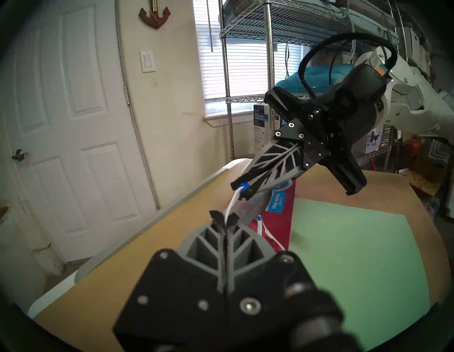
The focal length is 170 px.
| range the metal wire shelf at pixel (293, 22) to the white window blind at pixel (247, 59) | 16.6 inches |
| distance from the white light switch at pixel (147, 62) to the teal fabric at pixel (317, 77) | 37.2 inches |
